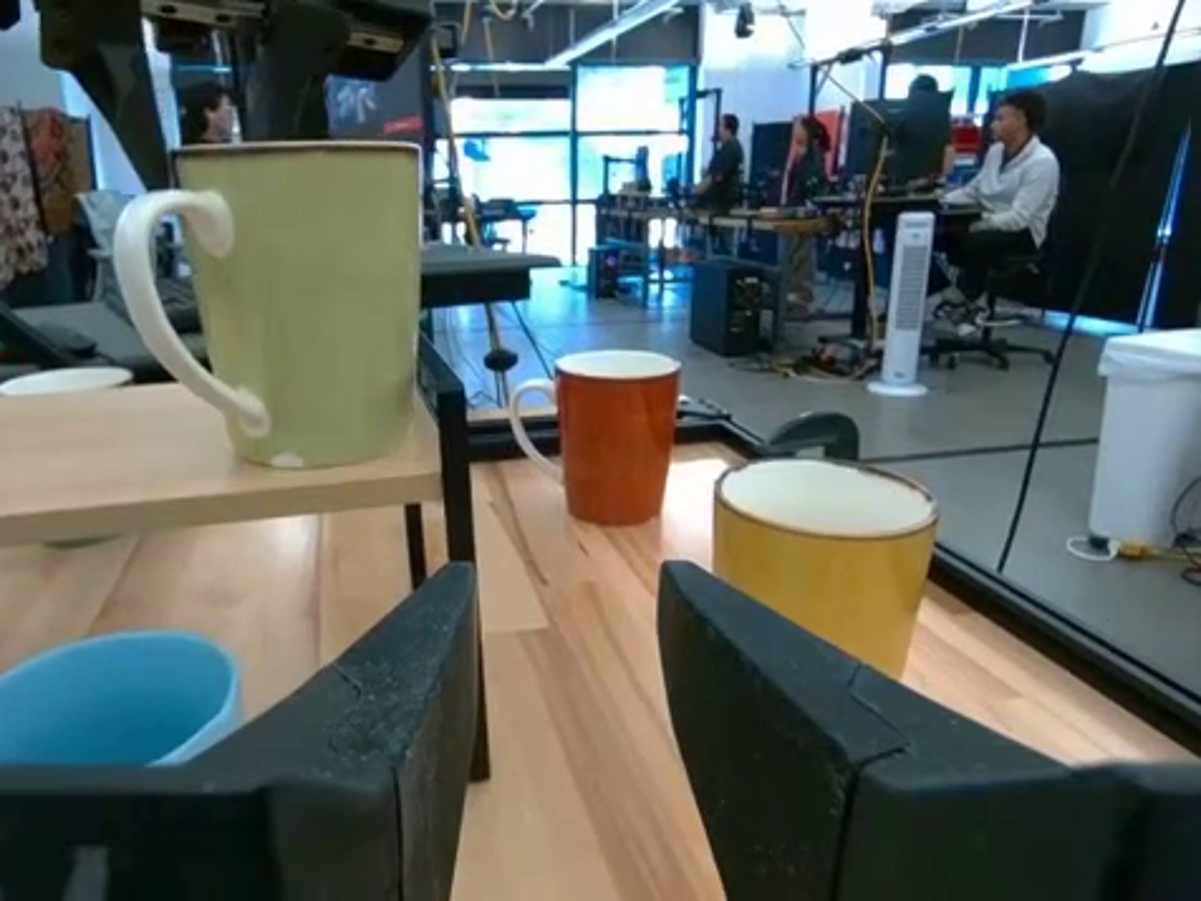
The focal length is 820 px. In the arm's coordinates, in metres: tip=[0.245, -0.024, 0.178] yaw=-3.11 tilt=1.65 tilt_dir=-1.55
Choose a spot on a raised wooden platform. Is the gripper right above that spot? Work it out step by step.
Raised wooden platform: pixel (29, 473)
Spot straight below the gripper: below the image
Offset right in the image ~ -0.200 m
Offset up in the image ~ 0.212 m
Image right, in the arm's axes = (cos(yaw), sin(yaw)) = (cos(-3.11), sin(-3.11)) = (-1.000, -0.032)
Image up, in the arm's axes = (-sin(yaw), cos(yaw)) = (0.032, -1.000)
Move = offset right * image right + offset up * image up = -0.200 * (-1.000, -0.032) + 0.212 * (0.032, -1.000) = (0.207, -0.206) m
Target = tip + move = (0.245, -0.024) + (0.207, -0.206) = (0.452, -0.230) m
Distance to move = sqrt(0.207**2 + (-0.206)**2) = 0.292 m
Lined up (within 0.02 m)? 0.292 >= 0.02, so no
